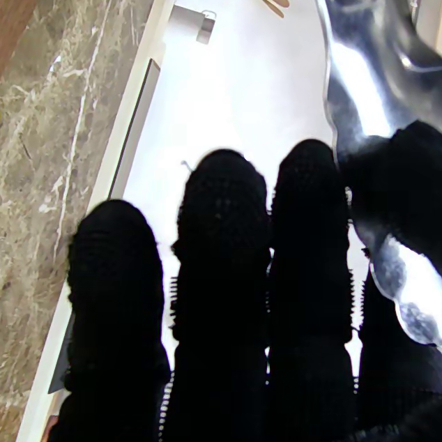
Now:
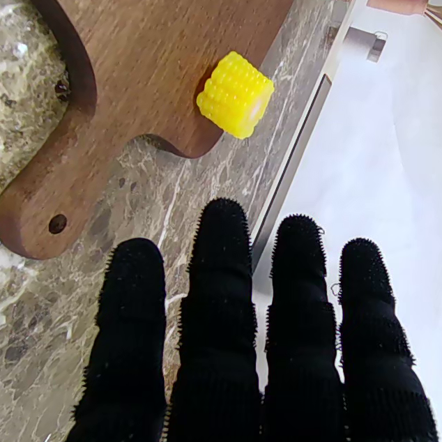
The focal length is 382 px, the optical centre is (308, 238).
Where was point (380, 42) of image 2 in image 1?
[209, 22]
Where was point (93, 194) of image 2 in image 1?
out of view
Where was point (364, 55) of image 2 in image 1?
[193, 36]
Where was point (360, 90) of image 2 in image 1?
[191, 76]
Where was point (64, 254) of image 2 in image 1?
out of view
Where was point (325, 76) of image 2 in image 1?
[151, 61]
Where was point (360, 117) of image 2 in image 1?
[195, 105]
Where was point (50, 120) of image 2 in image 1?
out of view
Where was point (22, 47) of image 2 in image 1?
out of view
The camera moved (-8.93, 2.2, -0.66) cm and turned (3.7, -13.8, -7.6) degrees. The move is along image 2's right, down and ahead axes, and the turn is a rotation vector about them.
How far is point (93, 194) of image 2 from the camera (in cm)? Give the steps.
In image 1: out of view, so can't triangulate
Depth ≈ 19.6 cm
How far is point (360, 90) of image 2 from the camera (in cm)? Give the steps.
In image 1: (191, 76)
Lens distortion: small
Corrected for the turn = (191, 76) rotated by (-3.7, 13.8, 7.6) degrees = (307, 102)
Parallax in x = 307 − 360 = -53 px
Pixels from centre = 307 − 308 = -1 px
Depth = (focal length × move right − pixels from centre × move ahead) / parallax = (382 × (-8.93) − (-1) × (-0.66)) / (-53) = (-3411.26 − 0.66) / (-53) = -3411.92 / (-53) = 64.4 cm
